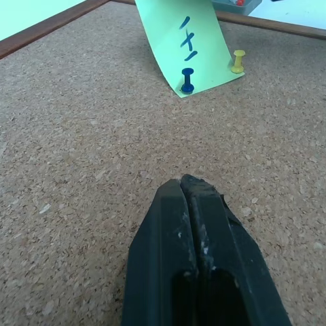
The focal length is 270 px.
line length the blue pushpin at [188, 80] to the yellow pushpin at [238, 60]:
40 mm
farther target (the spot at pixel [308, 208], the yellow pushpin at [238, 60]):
the yellow pushpin at [238, 60]
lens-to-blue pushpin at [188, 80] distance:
155 mm
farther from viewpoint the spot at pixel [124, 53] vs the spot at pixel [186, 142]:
the spot at pixel [124, 53]
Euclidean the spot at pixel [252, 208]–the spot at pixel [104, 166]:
63 mm
